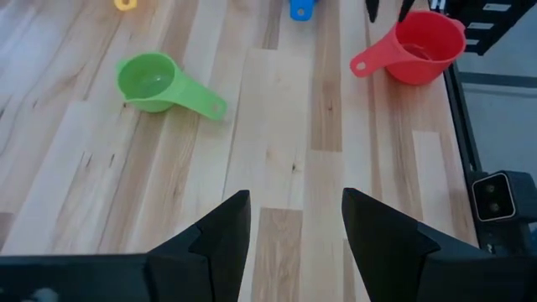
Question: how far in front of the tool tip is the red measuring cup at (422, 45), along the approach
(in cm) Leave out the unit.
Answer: 29.7

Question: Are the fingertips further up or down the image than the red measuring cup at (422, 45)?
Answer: down

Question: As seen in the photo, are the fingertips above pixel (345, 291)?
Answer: yes

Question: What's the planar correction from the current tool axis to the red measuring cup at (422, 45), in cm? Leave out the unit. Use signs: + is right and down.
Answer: 19.4, -6.9

